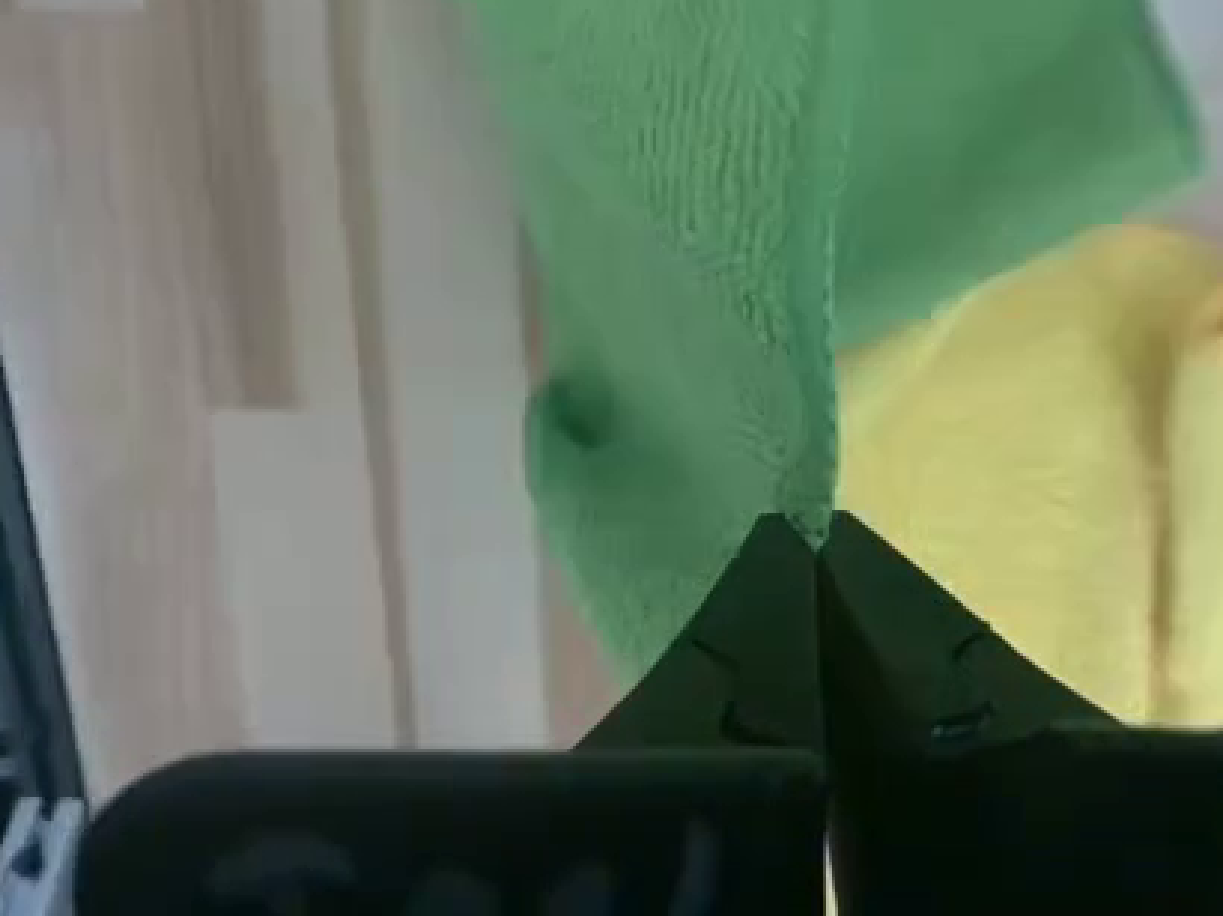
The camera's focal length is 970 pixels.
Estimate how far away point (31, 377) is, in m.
0.255
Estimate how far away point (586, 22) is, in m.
0.210
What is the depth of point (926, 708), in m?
0.064
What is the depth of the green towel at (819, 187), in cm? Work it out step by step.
Physical size ≈ 15.7 cm
Edge pixels: (534, 252), (1186, 106)
Size in the image = √((1186 - 534)² + (252 - 106)²) = 668 px
Depth = focal length · physical size / size in the image = 970 · 15.7 / 668 = 22.8 cm
